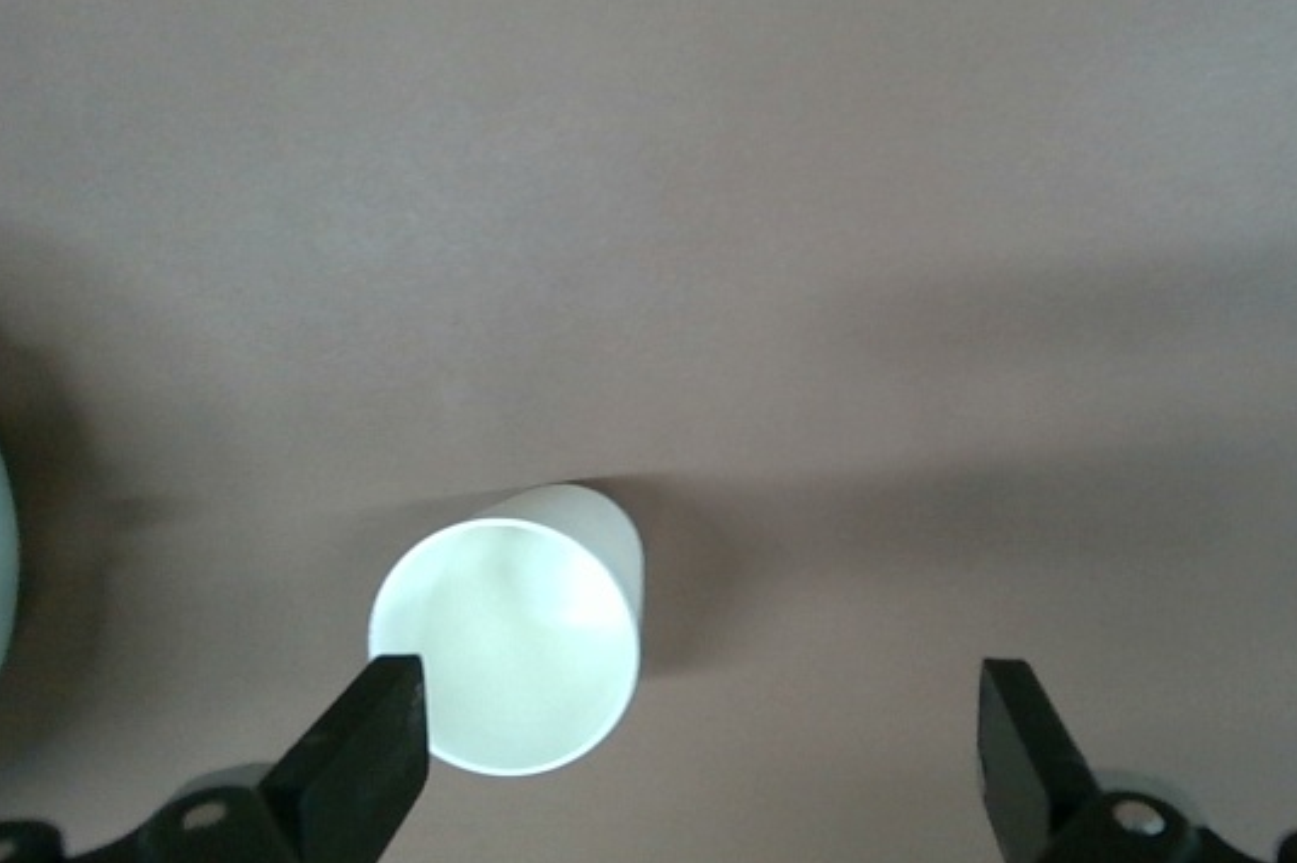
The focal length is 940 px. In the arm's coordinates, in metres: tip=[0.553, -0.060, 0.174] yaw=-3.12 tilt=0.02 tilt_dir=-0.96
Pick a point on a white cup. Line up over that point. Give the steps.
White cup: pixel (524, 592)
Where the gripper would land: (740, 490)
Error right in the image ≈ -0.081 m
Error up in the image ≈ -0.037 m
Image right, in the arm's axes = (cos(yaw), sin(yaw)) = (cos(-3.12), sin(-3.12)) = (-1.000, -0.022)
Image up, in the arm's axes = (-sin(yaw), cos(yaw)) = (0.022, -1.000)
Move = error right × image right + error up × image up = -0.081 × (-1.000, -0.022) + (-0.037) × (0.022, -1.000) = (0.080, 0.039) m
New position = tip + move = (0.553, -0.060) + (0.080, 0.039) = (0.633, -0.021) m
Length of the move = √(0.080² + 0.039²) = 0.089 m
Already lined up (within 0.02 m)? 0.089 ≥ 0.02, so no
